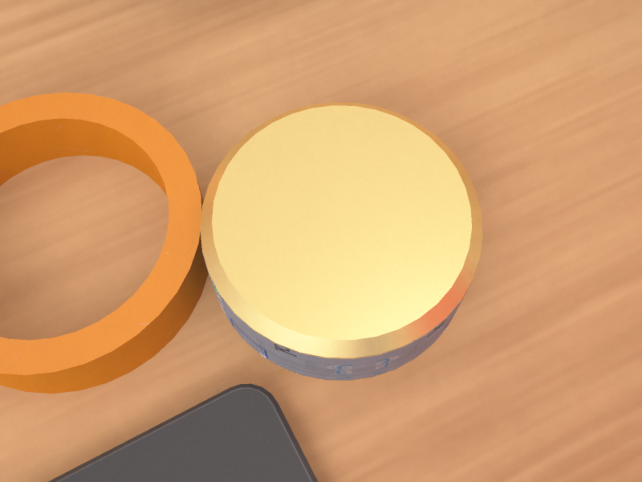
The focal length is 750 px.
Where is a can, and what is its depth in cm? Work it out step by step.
Pixel: (340, 239)
Edge pixels: (213, 174), (460, 302)
Size in the image = √((460 − 213)² + (302 − 174)²) = 278 px
Actual size ≈ 8.3 cm
Distance from the camera = focal length × actual size ÷ size in the image = 750 × 8.3 ÷ 278 = 22.4 cm
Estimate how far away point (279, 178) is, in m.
0.23
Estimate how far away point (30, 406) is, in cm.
23.5
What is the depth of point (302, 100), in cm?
28.1
